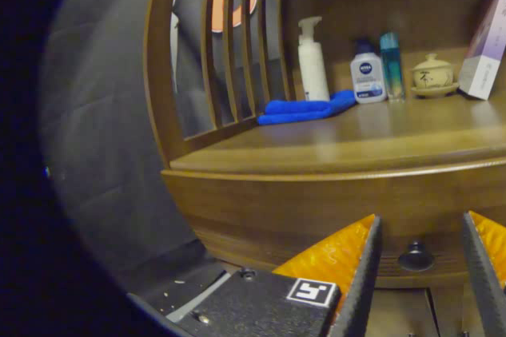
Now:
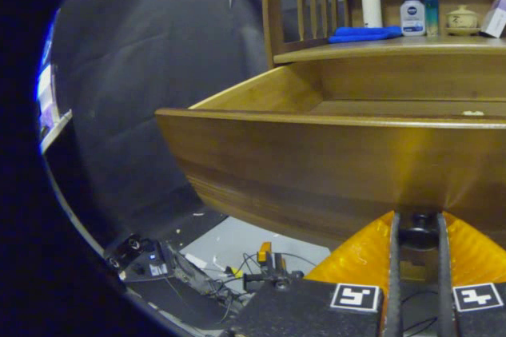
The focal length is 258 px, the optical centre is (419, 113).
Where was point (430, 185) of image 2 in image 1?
moved
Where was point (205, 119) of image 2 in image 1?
moved
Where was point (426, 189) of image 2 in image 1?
moved
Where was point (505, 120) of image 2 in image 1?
moved
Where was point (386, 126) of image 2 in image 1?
moved
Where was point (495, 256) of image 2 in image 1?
on the gripper
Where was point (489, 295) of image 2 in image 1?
on the gripper
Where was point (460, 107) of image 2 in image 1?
hidden
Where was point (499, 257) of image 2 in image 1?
on the gripper
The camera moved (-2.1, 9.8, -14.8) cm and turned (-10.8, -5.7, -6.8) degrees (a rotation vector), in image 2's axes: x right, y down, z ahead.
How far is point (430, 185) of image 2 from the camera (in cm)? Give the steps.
Match in image 1: it moved, so can't triangulate
Estimated depth ~ 13.4 cm
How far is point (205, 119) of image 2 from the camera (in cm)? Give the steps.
Match in image 1: it moved, so can't triangulate
Estimated depth ~ 14.5 cm
